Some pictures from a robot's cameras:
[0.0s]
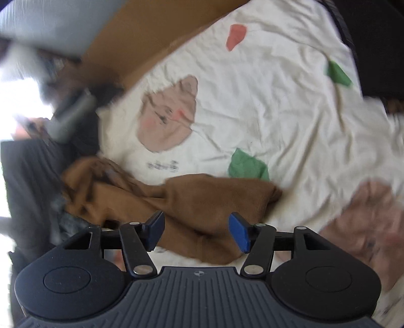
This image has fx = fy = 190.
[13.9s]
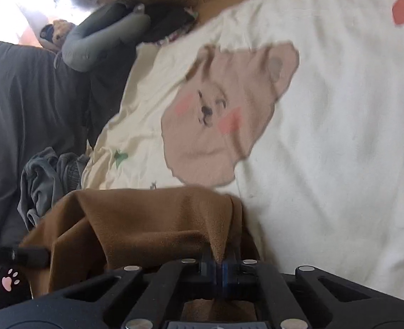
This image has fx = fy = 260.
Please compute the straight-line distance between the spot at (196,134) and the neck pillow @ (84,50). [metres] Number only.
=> 0.481
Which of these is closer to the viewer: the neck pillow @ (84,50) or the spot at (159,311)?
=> spot at (159,311)
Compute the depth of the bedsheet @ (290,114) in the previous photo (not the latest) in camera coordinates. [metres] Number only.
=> 0.246
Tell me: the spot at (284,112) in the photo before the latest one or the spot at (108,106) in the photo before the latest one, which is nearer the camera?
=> spot at (284,112) in the photo before the latest one
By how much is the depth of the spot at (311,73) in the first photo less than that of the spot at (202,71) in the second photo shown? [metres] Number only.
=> 0.119
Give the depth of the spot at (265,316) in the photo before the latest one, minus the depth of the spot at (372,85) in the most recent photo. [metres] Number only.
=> -0.113
